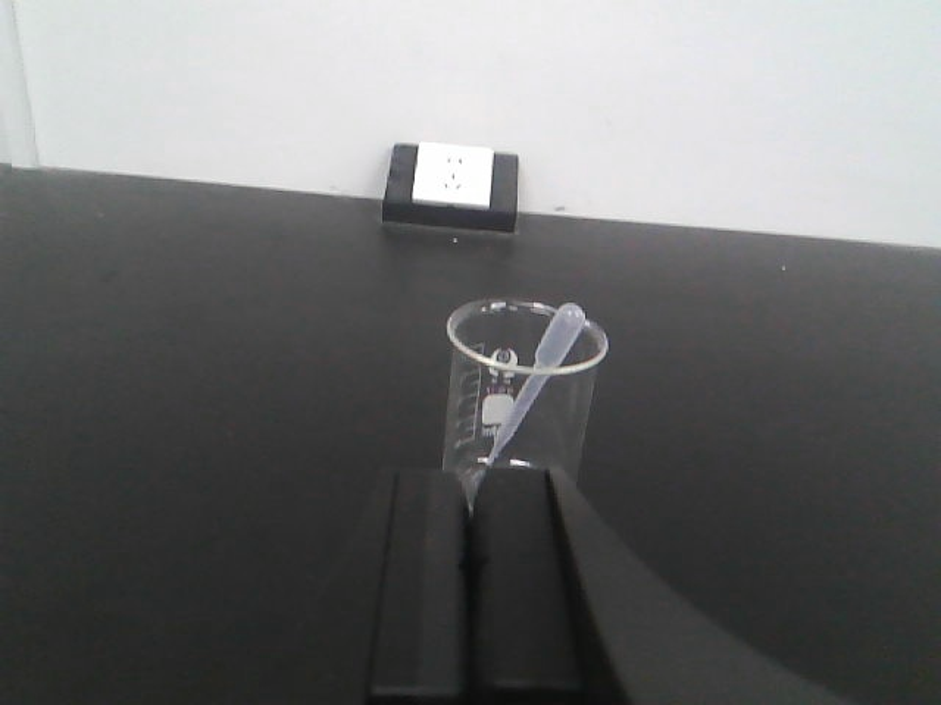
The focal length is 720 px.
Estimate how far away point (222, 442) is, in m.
0.40
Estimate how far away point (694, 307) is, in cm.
64.0
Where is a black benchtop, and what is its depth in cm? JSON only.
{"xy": [224, 351], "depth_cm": 49.5}
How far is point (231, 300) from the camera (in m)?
0.57
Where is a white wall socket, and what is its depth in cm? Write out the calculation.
Location: (452, 172)
Opposite edges: (415, 171), (492, 179)
Size in the image = √((492 − 415)² + (179 − 171)²) = 77 px
Real size ≈ 8.5 cm
Depth = focal length × real size / size in the image = 720 × 8.5 / 77 = 79.5 cm
